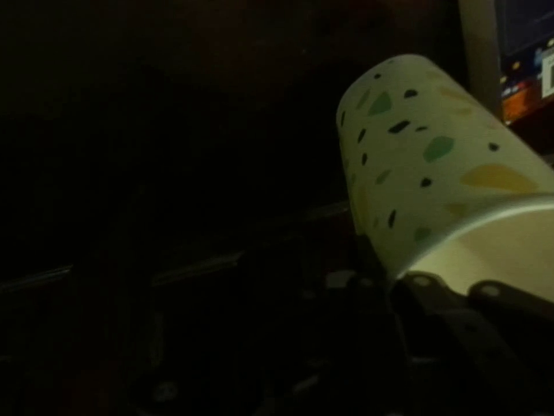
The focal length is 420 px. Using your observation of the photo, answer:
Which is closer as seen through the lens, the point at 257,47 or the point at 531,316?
the point at 531,316

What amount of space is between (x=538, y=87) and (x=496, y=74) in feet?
0.090

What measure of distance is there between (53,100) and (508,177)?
21.8 cm

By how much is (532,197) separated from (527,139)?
0.215 meters

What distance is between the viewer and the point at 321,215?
0.322 meters

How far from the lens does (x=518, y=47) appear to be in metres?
0.211

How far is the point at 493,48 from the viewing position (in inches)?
8.43

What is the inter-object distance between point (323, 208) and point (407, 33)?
13.6 centimetres

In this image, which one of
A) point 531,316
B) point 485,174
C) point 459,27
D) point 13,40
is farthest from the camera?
point 459,27

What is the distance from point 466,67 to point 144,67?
0.185 m

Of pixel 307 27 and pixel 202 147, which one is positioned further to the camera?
pixel 202 147

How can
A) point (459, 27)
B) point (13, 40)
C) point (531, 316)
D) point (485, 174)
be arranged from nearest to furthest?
point (531, 316) → point (485, 174) → point (13, 40) → point (459, 27)

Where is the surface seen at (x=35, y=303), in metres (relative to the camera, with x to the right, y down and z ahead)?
(-0.180, 0.071, 0.324)

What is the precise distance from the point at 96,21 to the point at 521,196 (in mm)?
195

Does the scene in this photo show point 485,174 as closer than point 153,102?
Yes

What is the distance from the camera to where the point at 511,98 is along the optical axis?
0.758 ft

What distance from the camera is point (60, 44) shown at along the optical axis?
208mm

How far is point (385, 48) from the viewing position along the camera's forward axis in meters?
0.234

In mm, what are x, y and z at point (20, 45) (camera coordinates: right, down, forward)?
(-121, -77, 206)

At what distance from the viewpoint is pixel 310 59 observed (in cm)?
23.2

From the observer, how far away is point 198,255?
0.335 meters

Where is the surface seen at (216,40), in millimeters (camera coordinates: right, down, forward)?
(-31, -85, 218)

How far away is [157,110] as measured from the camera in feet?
0.791
